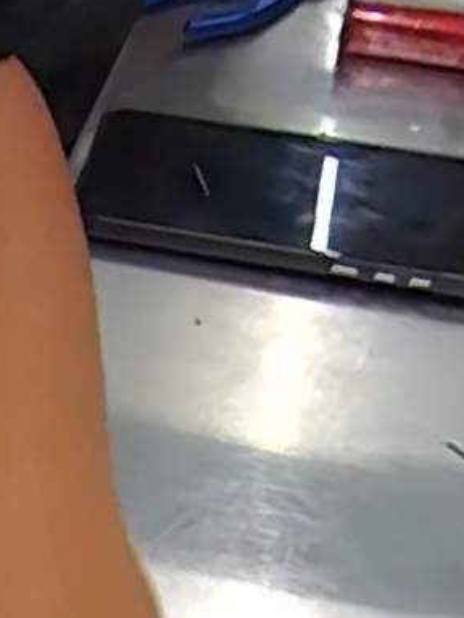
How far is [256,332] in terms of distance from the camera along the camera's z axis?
36.4cm

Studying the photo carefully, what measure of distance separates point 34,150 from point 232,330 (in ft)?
0.303

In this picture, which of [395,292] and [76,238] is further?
[395,292]

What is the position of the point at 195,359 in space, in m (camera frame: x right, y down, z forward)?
(-0.013, 0.017, 0.356)

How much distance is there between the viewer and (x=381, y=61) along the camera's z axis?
51.7 centimetres

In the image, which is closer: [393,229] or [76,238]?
[76,238]

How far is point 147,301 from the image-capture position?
37.1 cm

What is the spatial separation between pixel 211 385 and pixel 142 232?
0.070 m

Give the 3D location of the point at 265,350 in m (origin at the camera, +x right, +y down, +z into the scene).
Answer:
(0.011, 0.014, 0.361)

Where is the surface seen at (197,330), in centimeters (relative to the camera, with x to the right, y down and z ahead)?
(-1.2, 0.8, 36.7)

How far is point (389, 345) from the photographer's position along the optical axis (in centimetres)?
37.3

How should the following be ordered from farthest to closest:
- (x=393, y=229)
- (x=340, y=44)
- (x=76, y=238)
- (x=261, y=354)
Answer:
(x=340, y=44) → (x=393, y=229) → (x=261, y=354) → (x=76, y=238)

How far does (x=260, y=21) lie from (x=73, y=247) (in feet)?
0.854

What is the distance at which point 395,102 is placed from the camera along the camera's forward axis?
519mm

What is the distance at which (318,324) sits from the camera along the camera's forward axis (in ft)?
1.228

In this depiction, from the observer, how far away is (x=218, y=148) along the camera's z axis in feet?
1.407

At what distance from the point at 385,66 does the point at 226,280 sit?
0.185 metres

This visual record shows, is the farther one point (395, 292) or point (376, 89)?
point (376, 89)

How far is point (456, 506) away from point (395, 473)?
0.067 feet

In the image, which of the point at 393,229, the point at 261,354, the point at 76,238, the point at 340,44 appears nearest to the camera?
the point at 76,238

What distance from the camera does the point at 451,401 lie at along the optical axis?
35.6cm

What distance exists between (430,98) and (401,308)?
17.0cm

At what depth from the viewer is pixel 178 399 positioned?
0.350 m
